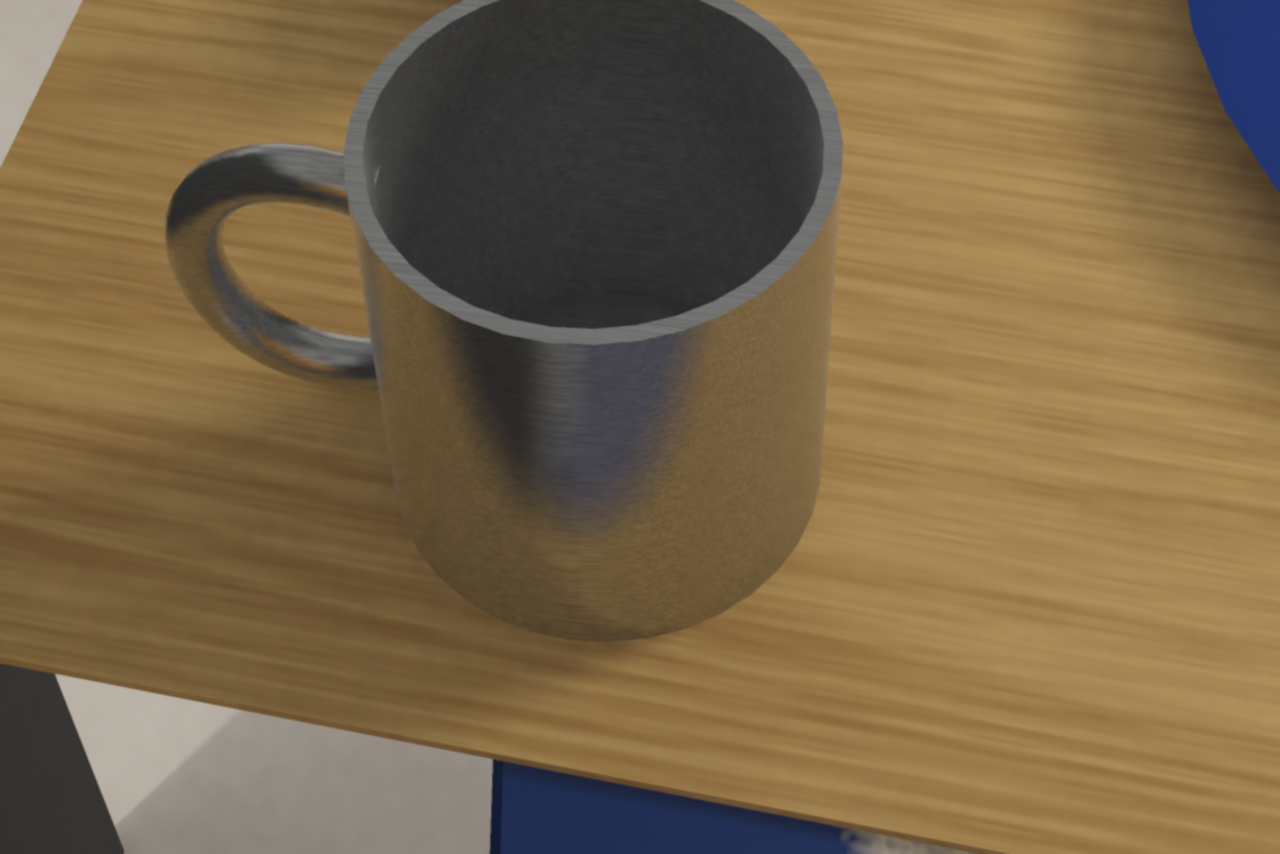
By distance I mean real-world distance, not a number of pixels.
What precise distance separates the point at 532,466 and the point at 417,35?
0.243 feet

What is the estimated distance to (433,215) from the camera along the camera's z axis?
0.458 meters

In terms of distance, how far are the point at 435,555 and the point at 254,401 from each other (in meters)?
0.054

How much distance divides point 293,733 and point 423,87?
107.6 cm

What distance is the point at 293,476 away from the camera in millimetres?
481

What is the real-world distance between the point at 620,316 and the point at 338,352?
2.34 inches

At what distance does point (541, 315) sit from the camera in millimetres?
497

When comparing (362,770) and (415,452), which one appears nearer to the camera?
(415,452)

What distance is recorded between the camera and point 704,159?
0.462 metres

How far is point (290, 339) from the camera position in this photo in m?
0.464

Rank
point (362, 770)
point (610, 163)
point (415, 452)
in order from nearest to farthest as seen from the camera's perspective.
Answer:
point (415, 452) < point (610, 163) < point (362, 770)

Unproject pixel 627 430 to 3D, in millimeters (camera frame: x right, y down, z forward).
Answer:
(-2, 1, 407)

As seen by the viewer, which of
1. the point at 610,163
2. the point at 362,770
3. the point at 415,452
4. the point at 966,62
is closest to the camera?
the point at 415,452

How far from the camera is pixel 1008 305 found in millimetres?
501

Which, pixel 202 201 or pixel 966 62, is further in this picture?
pixel 966 62

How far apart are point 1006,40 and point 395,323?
0.614ft

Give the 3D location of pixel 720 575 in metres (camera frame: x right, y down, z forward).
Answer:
(0.014, 0.026, 0.451)

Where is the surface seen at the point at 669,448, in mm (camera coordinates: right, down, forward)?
(5, 3, 414)

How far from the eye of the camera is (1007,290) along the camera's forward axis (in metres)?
0.503

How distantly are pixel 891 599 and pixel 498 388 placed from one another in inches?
3.82

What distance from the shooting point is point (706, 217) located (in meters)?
0.474

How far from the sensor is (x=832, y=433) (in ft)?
1.589
